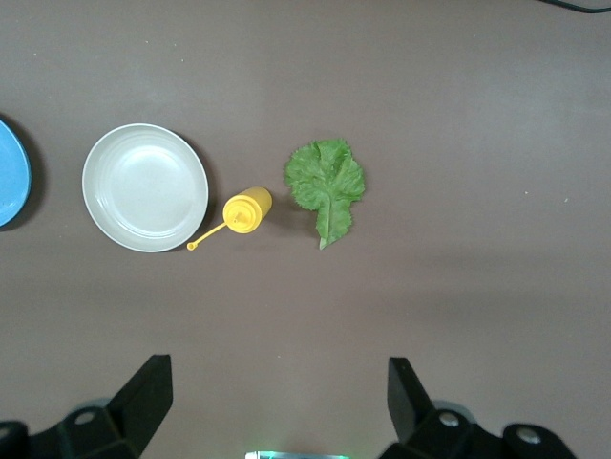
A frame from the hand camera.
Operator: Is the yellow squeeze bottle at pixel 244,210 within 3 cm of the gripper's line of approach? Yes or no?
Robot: no
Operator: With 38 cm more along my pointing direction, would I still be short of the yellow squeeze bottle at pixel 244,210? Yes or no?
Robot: no
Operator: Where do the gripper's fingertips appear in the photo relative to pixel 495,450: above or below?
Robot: above
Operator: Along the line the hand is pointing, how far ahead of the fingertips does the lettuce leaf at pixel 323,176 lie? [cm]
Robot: 41.4 cm
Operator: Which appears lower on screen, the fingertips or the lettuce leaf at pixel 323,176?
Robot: the fingertips
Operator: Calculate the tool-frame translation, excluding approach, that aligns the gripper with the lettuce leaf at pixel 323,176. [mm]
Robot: right by 38 mm and up by 96 mm
